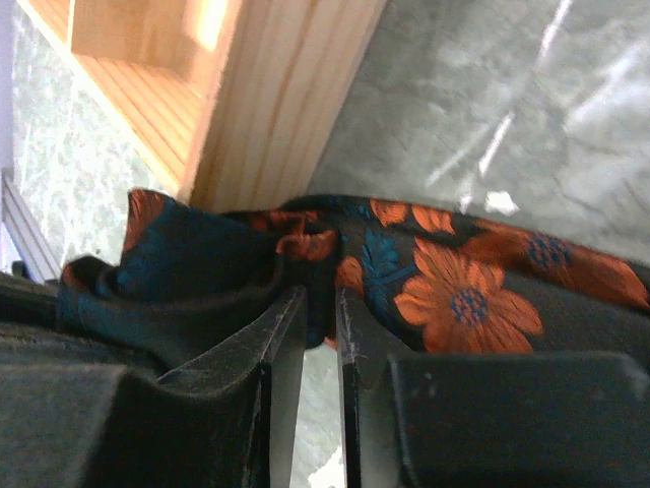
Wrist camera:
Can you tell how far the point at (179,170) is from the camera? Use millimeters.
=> 146
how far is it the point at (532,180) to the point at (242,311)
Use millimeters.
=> 85
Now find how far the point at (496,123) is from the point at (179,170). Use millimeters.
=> 98
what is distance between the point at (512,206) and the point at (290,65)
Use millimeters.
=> 73
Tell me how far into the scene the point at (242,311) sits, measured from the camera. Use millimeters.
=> 124
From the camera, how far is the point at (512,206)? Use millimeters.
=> 114
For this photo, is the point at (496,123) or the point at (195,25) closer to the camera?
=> point at (496,123)
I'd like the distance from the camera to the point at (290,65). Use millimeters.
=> 126
